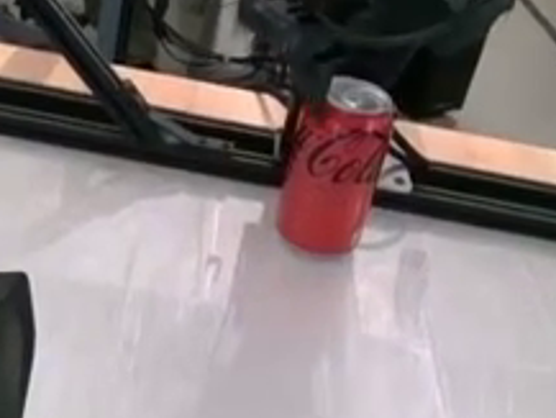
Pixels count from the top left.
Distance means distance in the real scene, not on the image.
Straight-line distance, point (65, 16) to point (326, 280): 11.2 inches.
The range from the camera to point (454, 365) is 21.8 inches.
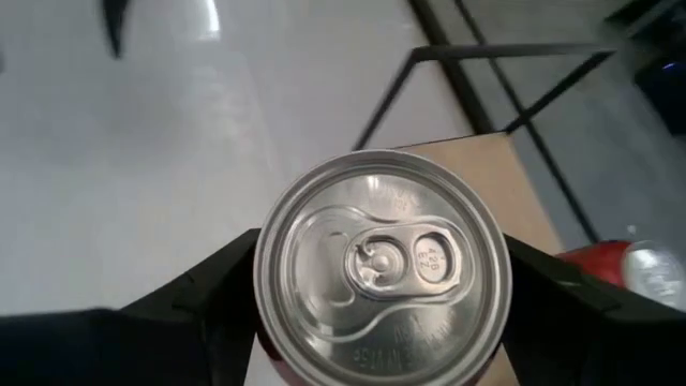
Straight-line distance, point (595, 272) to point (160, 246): 13.6 inches.
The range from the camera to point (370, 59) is 18.2 inches.
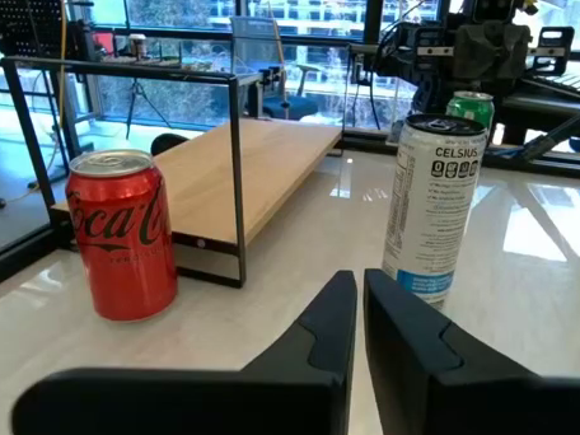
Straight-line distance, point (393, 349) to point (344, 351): 0.5 inches.
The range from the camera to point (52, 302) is 13.3 inches.
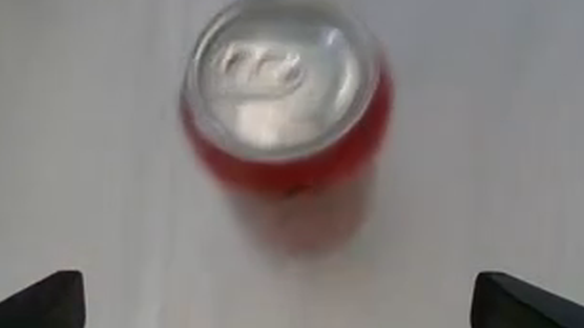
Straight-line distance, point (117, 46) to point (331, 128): 7.5 inches.
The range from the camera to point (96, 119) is 12.0 inches.
